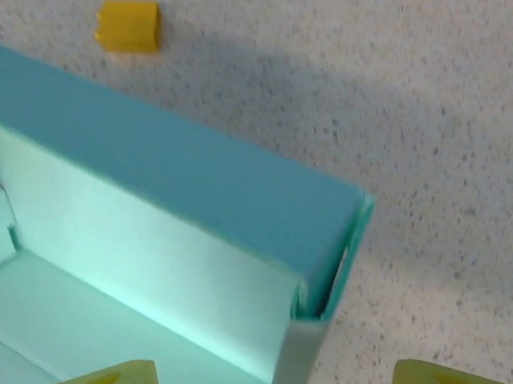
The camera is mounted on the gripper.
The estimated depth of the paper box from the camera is 15.3 centimetres.
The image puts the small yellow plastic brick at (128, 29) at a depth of 28.0 centimetres.
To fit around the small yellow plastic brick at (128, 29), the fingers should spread 4.2 centimetres.
